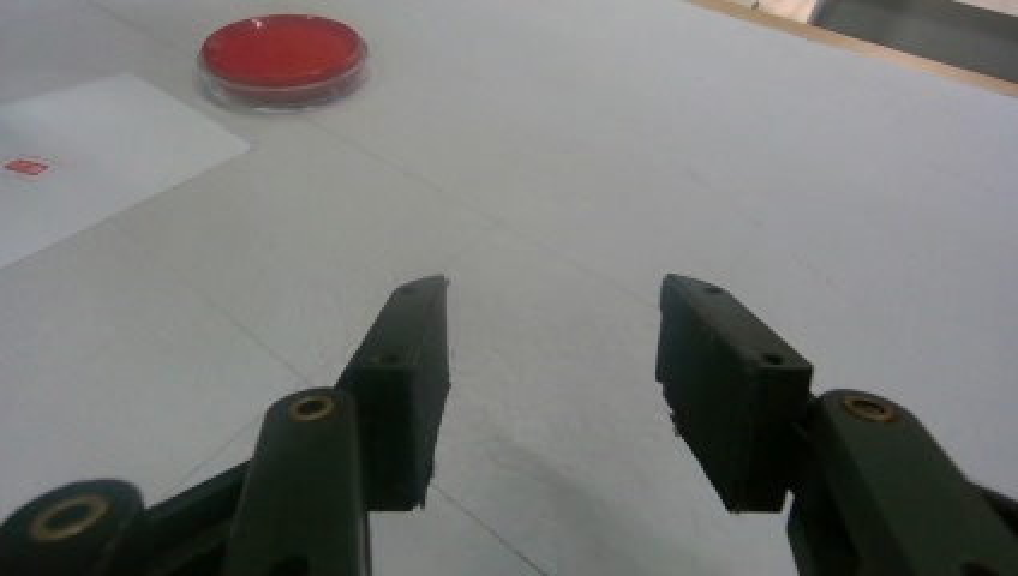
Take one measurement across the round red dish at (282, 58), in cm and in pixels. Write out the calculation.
True size ≈ 7.4 cm
Opposite edges: (200, 61), (363, 61)
Size in pixels = 363 − 200 = 163 px
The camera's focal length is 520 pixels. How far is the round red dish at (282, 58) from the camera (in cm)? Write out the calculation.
Depth = focal length × true size ÷ size in pixels = 520 × 7.4 ÷ 163 = 23.6 cm
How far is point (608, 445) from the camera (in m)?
0.142
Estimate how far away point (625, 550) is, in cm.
12.4
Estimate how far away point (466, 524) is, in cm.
12.5
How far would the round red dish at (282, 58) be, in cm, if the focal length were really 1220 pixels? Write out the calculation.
Depth = focal length × true size ÷ size in pixels = 1220 × 7.4 ÷ 163 = 55.4 cm
